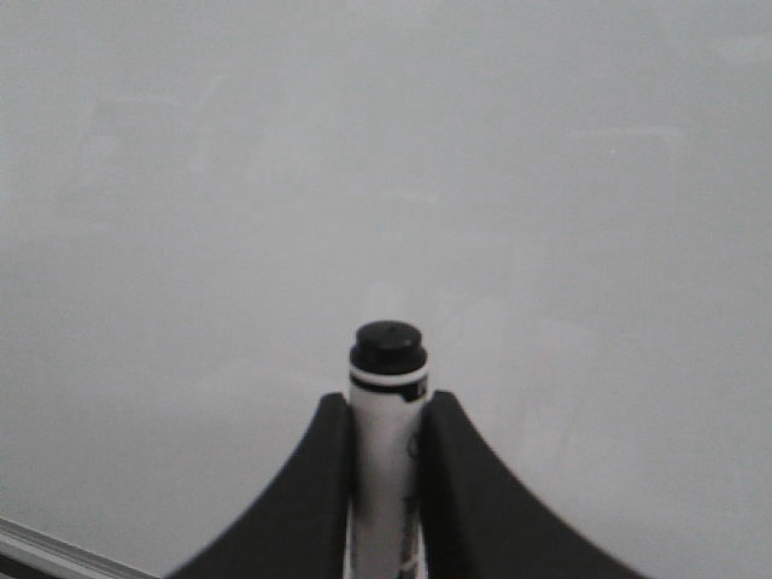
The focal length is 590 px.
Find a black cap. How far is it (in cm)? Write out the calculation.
Pixel: (387, 349)
Edges: (352, 348), (422, 348)
Size in pixels = 422 − 352 = 70 px
True size ≈ 1.4 cm
Depth = focal length × true size / size in pixels = 590 × 1.4 / 70 = 11.8 cm
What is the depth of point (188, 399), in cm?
26.5
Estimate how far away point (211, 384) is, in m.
0.261
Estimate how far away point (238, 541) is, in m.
0.069
